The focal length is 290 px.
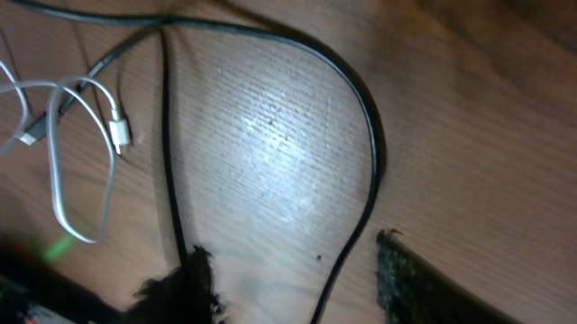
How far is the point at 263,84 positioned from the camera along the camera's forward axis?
16.1 cm

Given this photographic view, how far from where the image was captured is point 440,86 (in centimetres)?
13.8

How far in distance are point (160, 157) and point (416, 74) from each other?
172 mm

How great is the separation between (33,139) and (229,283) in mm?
202

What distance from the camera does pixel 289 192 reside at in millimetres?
192

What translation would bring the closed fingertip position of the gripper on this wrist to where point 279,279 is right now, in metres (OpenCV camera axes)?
(-0.005, 0.061, 0.141)

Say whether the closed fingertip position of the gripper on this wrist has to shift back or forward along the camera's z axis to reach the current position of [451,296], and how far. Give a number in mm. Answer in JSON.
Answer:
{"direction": "back", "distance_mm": 37}

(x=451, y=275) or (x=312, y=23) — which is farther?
(x=451, y=275)

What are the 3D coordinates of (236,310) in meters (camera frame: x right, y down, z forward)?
(-0.046, 0.142, 0.275)

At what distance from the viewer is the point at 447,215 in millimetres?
169

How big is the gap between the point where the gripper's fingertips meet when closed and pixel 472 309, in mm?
54

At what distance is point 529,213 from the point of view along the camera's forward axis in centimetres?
15.5

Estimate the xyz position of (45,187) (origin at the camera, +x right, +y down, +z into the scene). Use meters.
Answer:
(-0.220, 0.025, 0.266)

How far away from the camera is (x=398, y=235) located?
7.26 inches

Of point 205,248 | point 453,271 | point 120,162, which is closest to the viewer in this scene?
point 453,271

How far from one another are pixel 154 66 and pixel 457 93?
16.6cm

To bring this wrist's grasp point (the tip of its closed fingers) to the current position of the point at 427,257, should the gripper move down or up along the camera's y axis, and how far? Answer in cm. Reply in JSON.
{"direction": "down", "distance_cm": 2.8}

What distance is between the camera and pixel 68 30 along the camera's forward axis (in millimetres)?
179

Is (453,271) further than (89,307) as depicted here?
No

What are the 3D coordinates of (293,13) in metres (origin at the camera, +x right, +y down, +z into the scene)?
(0.004, -0.071, 0.140)

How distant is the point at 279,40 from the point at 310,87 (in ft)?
0.094

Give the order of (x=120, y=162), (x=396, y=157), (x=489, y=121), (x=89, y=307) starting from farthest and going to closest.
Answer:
(x=89, y=307) > (x=120, y=162) > (x=396, y=157) > (x=489, y=121)

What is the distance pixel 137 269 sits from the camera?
28.9 cm

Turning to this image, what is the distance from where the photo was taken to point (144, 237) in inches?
10.22

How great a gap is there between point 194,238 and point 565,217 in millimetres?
242

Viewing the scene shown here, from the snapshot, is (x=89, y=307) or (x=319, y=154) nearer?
(x=319, y=154)

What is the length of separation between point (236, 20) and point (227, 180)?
10.1 centimetres
